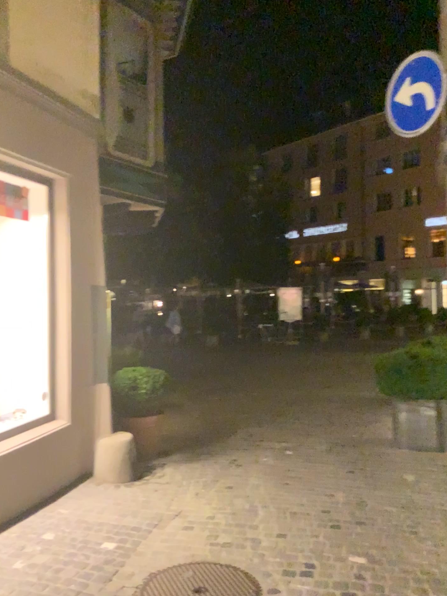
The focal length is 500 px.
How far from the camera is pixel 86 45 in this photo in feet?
15.4

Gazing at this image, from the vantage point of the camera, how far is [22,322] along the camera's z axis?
4.74m

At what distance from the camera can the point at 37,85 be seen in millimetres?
3993

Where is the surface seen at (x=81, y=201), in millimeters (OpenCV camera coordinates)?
(-1340, -917, 4711)

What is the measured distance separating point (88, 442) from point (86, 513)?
0.97 metres

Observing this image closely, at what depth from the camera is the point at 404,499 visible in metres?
4.16

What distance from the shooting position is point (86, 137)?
467 centimetres

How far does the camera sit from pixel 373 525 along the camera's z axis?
3.72m

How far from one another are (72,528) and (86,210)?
9.03 feet

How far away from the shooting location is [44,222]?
4670mm

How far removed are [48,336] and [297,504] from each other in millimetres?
2685

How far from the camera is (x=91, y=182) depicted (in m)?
4.78

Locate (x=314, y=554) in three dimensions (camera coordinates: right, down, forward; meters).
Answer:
(0.59, 1.68, 3.29)

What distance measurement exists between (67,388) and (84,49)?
3.18 meters

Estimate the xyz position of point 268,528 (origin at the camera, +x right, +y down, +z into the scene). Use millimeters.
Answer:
(338, 1705, 3723)

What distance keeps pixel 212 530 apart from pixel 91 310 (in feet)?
7.72

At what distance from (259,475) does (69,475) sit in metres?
1.76

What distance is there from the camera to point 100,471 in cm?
469
